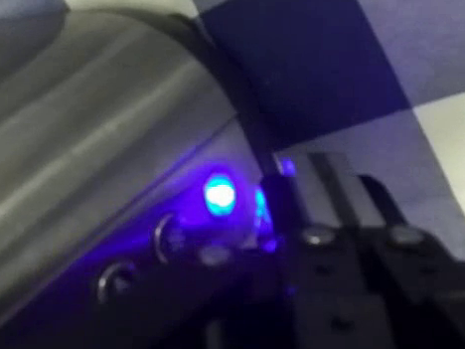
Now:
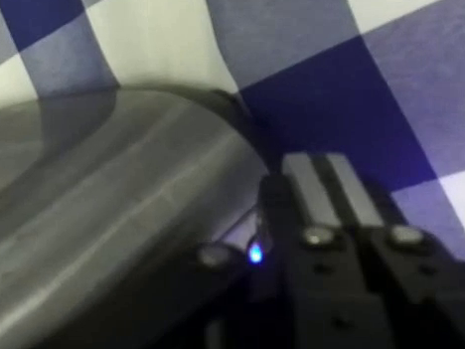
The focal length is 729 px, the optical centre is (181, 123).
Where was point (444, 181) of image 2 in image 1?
[419, 110]
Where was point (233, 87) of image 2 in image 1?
[193, 11]
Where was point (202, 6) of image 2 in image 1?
out of view
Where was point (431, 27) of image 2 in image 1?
out of view
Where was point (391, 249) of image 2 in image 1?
on the gripper
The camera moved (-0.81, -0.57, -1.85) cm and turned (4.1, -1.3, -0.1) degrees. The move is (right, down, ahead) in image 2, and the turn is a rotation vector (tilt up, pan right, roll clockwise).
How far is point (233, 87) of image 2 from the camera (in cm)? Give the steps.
In image 1: (193, 11)
Lens distortion: small
With the camera's turn undone = (193, 11) rotated by (-4.1, 1.3, 0.1) degrees = (210, 64)
Shift in x = 210 − 233 = -23 px
Pixels from centre = 210 − 181 = 29 px
Depth = (focal length × move right − pixels from centre × move ahead) ÷ shift = (729 × (-0.81) − 29 × (-1.85)) ÷ (-23) = (-590.49 − (-53.65)) ÷ (-23) = -536.84 ÷ (-23) = 23.3 cm
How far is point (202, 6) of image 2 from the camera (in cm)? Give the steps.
In image 1: out of view, so can't triangulate
Depth by eye ≈ 22.0 cm
